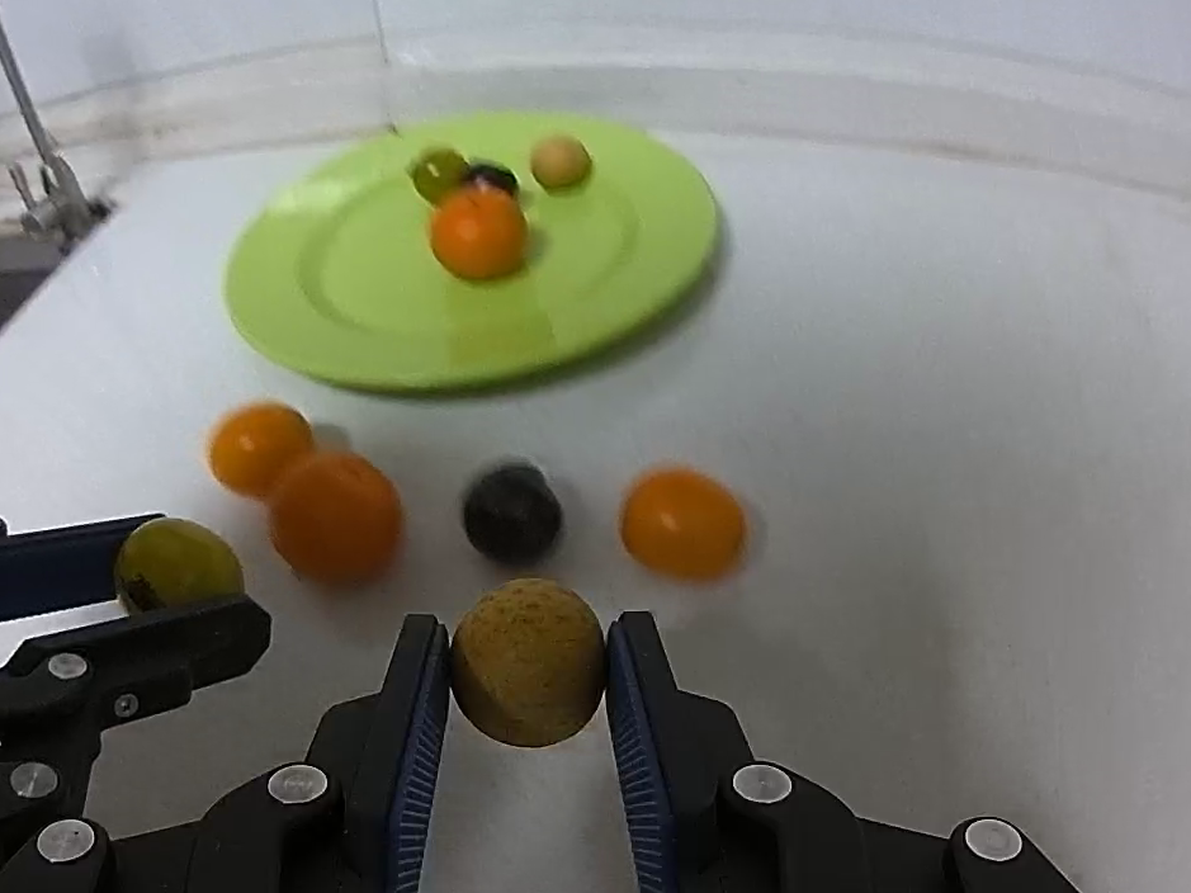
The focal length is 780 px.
For the smoother orange near (335, 513), the width is 4 centimeters.
Between the smoother orange near (335, 513) and the green plate, the one more in the foreground is the smoother orange.
The Euclidean distance from the green plate near (335, 283) to the smoother orange near (335, 513) measures 16 centimeters.
